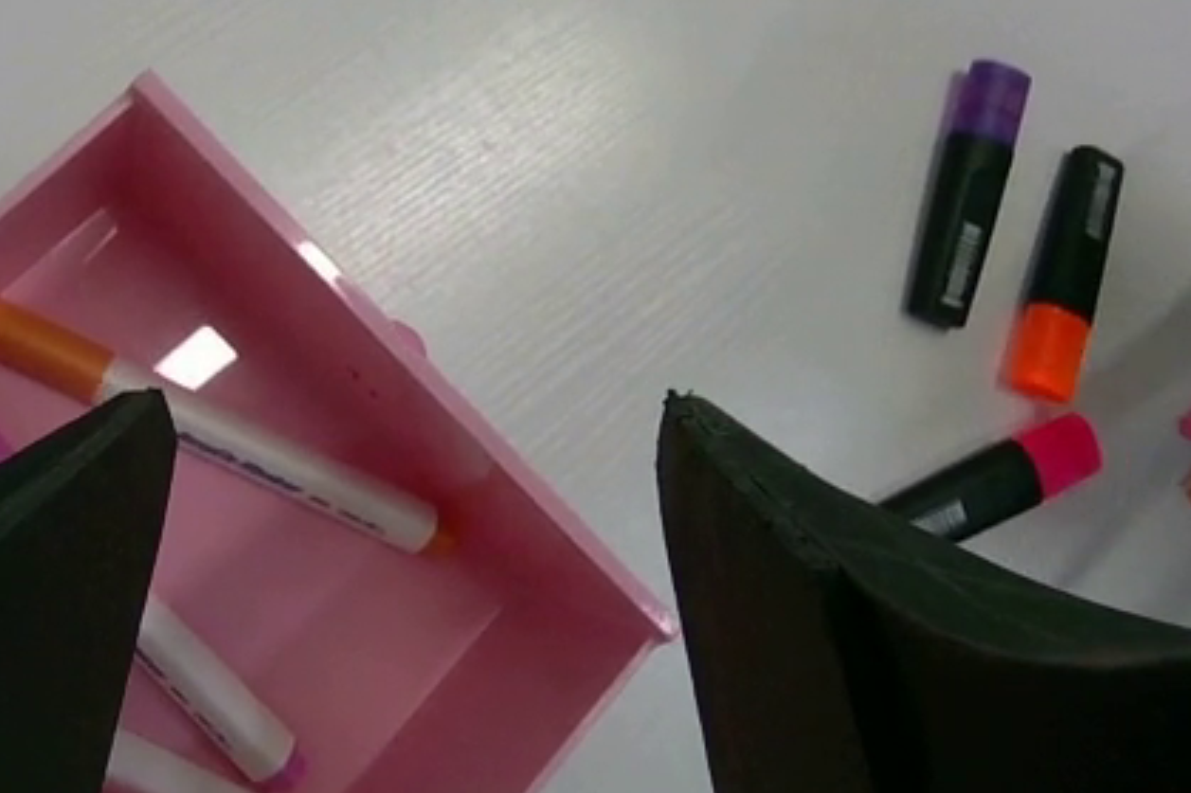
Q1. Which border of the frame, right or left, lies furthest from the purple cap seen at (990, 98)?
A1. left

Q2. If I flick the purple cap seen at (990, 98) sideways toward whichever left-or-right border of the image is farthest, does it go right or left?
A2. left

